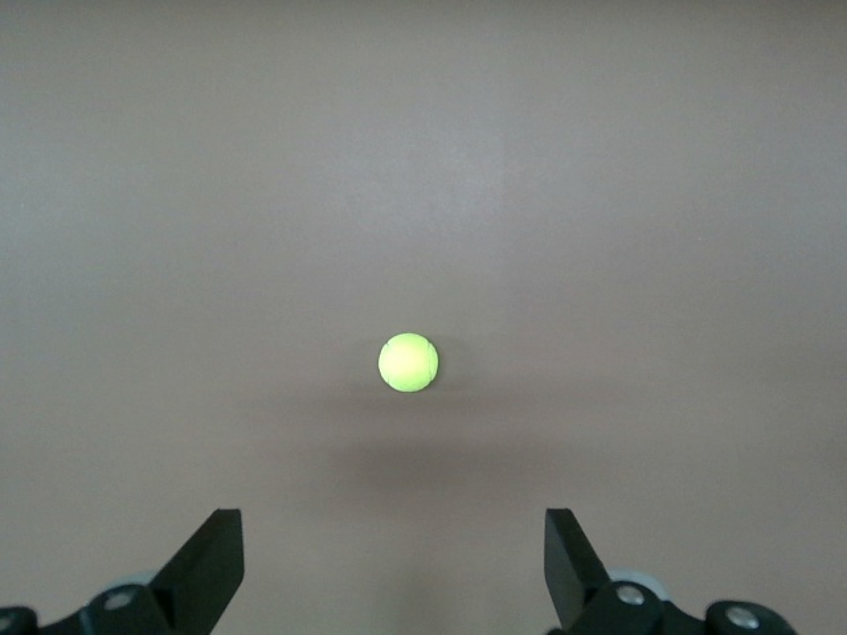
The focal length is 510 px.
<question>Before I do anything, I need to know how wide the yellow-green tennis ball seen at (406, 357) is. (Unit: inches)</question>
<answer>2.5 in</answer>
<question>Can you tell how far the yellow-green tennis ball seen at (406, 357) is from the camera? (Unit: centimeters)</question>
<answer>56.2 cm</answer>
